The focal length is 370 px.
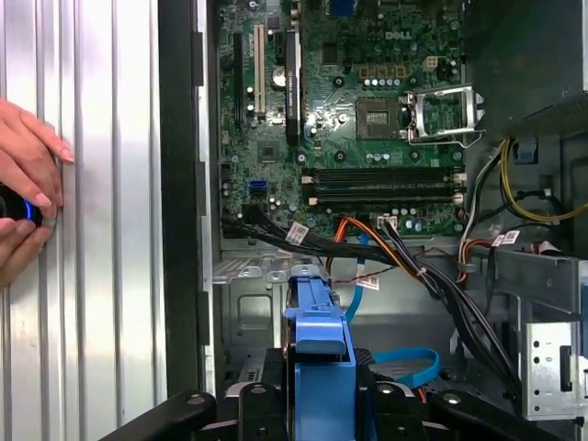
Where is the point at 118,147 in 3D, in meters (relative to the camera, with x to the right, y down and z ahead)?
(-0.182, -0.081, 0.383)

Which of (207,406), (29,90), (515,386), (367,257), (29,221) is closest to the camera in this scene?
(207,406)

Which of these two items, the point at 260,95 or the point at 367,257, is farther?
the point at 260,95

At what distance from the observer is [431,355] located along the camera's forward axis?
0.251m

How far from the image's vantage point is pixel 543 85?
262 millimetres

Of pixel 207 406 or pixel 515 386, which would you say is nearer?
pixel 207 406

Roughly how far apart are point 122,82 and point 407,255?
1.105ft

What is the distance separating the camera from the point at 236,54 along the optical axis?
0.359 m

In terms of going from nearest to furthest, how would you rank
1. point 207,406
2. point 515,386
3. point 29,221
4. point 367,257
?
point 207,406 → point 515,386 → point 367,257 → point 29,221

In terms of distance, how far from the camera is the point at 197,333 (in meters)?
0.213

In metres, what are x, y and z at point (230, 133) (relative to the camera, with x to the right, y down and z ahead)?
(-0.062, -0.091, 0.365)

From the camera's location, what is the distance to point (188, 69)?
0.208 m

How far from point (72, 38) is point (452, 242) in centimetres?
45.3

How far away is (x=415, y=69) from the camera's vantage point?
1.201 ft

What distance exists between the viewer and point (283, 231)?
0.301 metres

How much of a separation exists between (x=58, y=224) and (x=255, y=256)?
0.706ft

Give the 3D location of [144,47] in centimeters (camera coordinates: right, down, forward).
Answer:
(-15.5, -18.7, 38.2)

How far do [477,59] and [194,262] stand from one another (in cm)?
33.0

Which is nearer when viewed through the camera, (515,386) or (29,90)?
(515,386)

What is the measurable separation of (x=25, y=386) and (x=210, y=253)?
33.0 cm

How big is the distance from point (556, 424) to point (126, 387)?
38.3 centimetres

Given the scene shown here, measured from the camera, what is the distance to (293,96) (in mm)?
296

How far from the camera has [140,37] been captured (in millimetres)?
382
